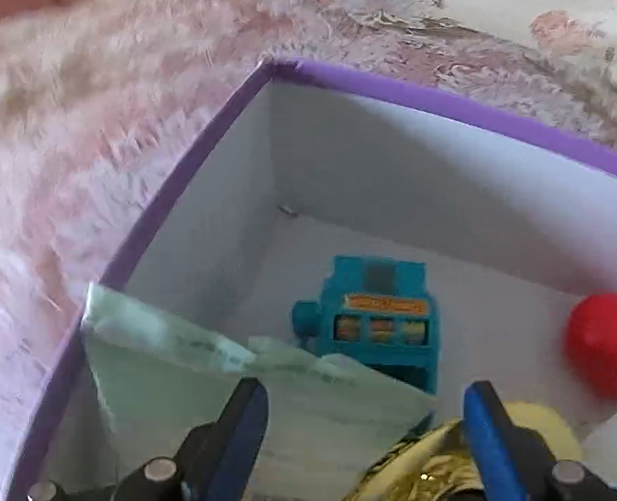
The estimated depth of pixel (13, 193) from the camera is 311 millimetres.
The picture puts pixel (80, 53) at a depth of 450 millimetres.
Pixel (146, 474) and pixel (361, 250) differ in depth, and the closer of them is pixel (146, 474).
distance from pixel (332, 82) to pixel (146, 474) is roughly 175 millimetres
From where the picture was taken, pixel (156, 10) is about 506 millimetres away.
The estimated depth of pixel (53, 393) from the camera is 101 millimetres.
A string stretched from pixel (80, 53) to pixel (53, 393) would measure 507 millimetres.
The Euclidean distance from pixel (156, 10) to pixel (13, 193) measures 346 millimetres.
